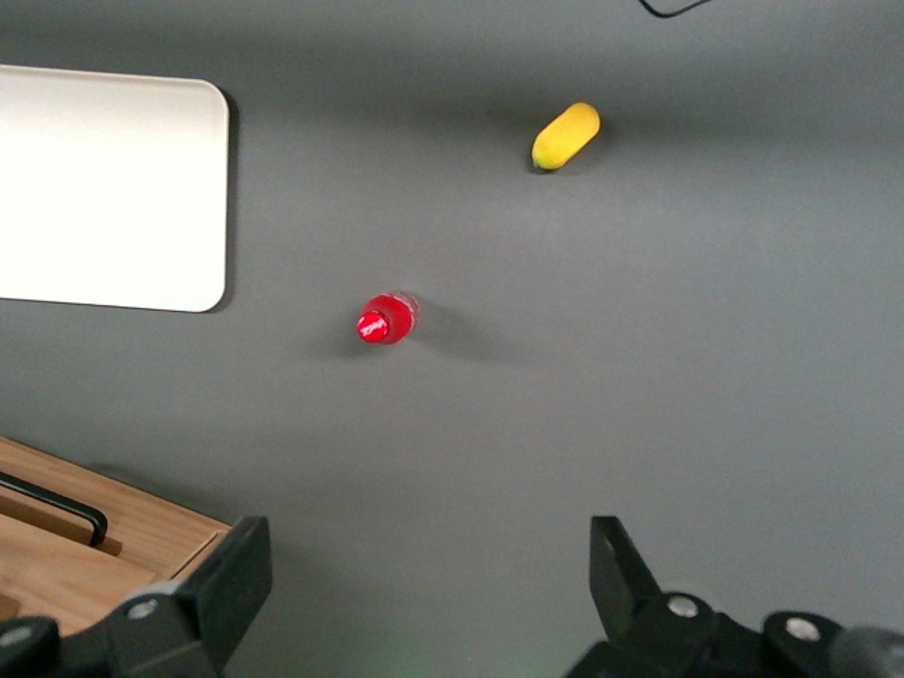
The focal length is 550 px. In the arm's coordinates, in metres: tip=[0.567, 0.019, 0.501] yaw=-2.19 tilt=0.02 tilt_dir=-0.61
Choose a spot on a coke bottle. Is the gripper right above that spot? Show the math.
Coke bottle: at (384, 322)
Where the gripper would land: (453, 339)
Gap right in the picture: about -0.056 m
Gap up in the picture: about 0.036 m
Picture right, in the arm's axes = (cos(yaw), sin(yaw)) = (cos(-2.19), sin(-2.19)) = (-0.580, -0.814)
Picture up, in the arm's axes = (-sin(yaw), cos(yaw)) = (0.814, -0.580)
Move = gap right * picture right + gap up * picture up = -0.056 * (-0.580, -0.814) + 0.036 * (0.814, -0.580) = (0.062, 0.025) m
New position = tip + move = (0.567, 0.019) + (0.062, 0.025) = (0.629, 0.044) m
Distance to move = sqrt(0.062^2 + 0.025^2) = 0.067 m
Lined up (within 0.02 m)? 0.067 >= 0.02, so no
